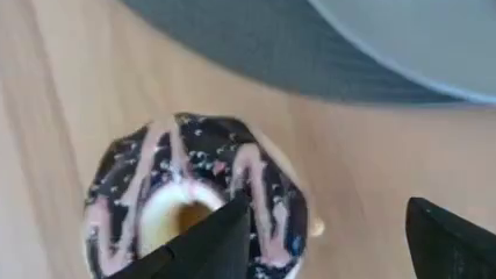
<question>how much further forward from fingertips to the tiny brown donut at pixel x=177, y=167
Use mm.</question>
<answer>16 mm forward.</answer>
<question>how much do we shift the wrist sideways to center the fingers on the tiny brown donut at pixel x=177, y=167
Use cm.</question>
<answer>4.9 cm left, roughly.</answer>
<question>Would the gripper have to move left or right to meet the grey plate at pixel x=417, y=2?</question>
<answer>Right!</answer>
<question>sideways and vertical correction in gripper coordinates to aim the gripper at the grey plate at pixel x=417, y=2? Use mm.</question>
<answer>Go 33 mm right and 60 mm up.</answer>
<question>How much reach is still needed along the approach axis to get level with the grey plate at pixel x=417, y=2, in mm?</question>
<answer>55 mm ahead.</answer>
